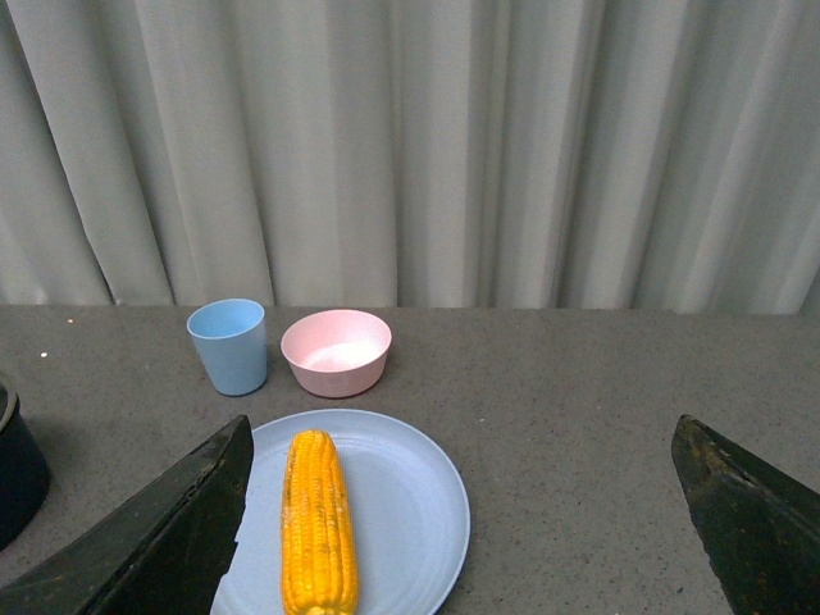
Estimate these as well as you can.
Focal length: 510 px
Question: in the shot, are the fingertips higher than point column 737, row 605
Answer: Yes.

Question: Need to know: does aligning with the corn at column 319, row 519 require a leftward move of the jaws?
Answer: Yes.

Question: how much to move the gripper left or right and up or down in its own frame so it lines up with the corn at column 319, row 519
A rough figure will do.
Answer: Left: 0.07 metres, down: 0.23 metres.

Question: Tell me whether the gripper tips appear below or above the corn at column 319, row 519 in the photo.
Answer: Above.

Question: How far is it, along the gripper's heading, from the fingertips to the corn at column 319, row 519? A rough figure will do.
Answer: 0.16 metres.

